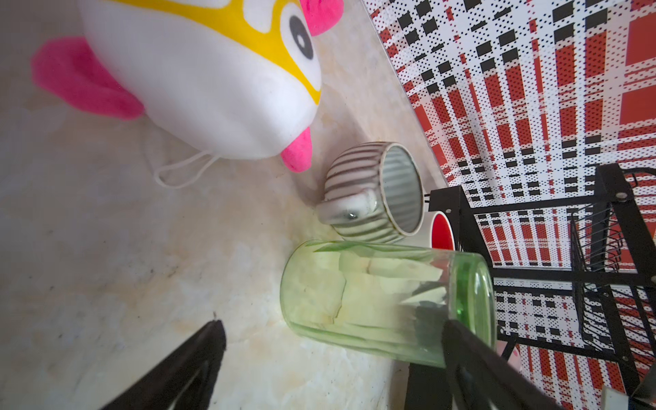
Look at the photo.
I need the distance between the fingertips and the grey ribbed mug. Give it in cm. Round it.
Approx. 11 centimetres.
